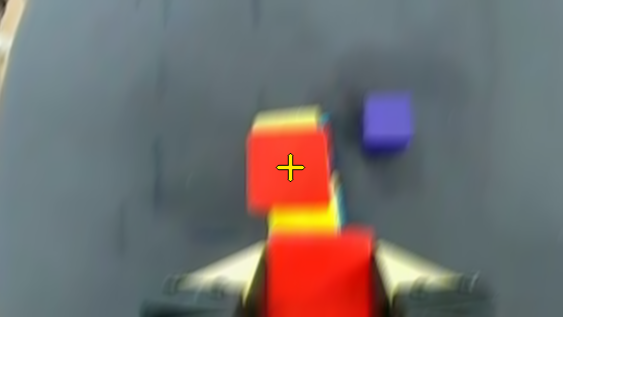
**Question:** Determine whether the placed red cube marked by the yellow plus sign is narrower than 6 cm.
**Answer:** Yes.

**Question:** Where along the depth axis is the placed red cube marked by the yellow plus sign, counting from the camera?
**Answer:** 13.1 cm.

